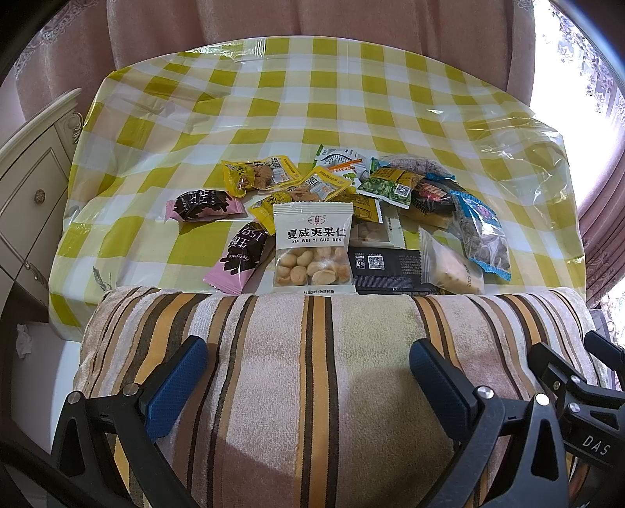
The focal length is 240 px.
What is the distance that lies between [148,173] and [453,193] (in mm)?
412

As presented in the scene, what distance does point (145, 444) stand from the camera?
0.04m

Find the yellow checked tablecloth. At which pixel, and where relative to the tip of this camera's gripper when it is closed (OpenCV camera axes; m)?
(351, 98), offset (0.086, -0.381, 0.269)

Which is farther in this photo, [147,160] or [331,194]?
[147,160]

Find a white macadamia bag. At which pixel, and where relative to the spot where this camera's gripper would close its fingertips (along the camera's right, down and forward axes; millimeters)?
(312,244), offset (3, -53, 55)

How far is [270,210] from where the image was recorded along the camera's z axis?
0.720 ft

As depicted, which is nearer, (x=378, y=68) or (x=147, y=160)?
(x=147, y=160)

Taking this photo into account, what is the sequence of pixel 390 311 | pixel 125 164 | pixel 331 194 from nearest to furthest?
pixel 390 311
pixel 331 194
pixel 125 164

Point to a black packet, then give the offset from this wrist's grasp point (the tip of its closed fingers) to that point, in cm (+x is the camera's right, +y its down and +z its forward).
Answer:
(387, 267), offset (6.6, -3.5, 6.6)

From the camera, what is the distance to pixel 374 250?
205 millimetres

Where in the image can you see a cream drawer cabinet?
(27, 183)

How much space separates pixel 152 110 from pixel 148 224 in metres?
0.26

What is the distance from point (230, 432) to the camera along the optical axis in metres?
0.08

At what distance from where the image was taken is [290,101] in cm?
40.0

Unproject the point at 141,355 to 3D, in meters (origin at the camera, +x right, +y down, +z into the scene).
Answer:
(-0.093, 0.048, 0.104)

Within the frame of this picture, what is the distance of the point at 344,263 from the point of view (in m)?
0.18

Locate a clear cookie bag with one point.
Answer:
[449, 267]

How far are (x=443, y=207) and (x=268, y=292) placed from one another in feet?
0.64

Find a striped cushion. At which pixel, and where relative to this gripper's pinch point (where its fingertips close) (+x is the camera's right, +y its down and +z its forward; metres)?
(312, 371), offset (0.002, 0.012, -0.027)

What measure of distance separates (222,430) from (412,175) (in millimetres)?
258

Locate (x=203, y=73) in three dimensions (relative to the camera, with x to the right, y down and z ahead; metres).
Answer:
(-0.230, -0.422, 0.357)

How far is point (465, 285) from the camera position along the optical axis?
0.18 meters

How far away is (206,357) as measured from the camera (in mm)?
105
